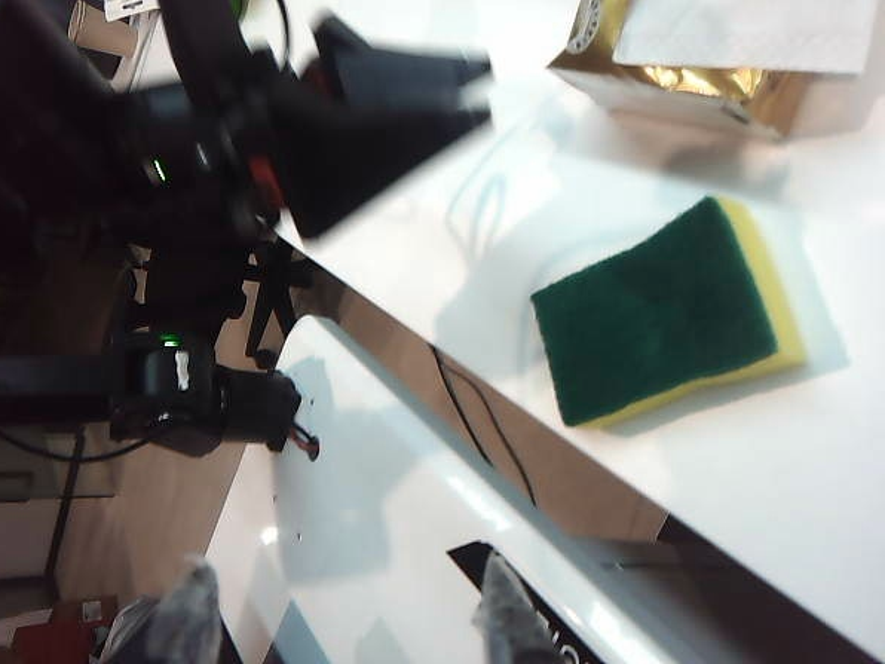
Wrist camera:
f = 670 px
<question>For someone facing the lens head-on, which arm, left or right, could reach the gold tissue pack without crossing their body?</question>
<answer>left</answer>
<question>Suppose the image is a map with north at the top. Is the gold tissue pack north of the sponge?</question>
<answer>yes</answer>
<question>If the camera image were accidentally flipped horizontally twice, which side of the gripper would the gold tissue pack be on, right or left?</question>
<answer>right</answer>
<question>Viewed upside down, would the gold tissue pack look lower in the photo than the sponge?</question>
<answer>yes</answer>
